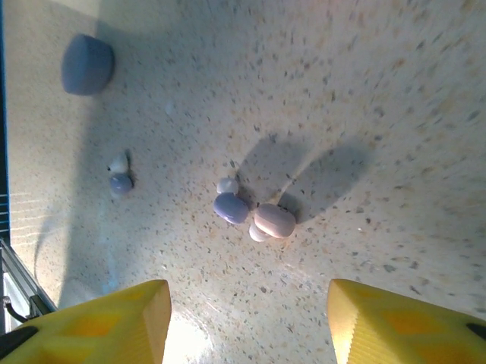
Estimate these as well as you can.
- Taking max over x of the image's centre point and the lilac closed case near x=87, y=64, which would be picked, the centre or the object?
= the centre
- If the lilac closed case near x=87, y=64 were dragged vertically to the bottom of the photo, would the bottom-left quarter contain it?
= yes
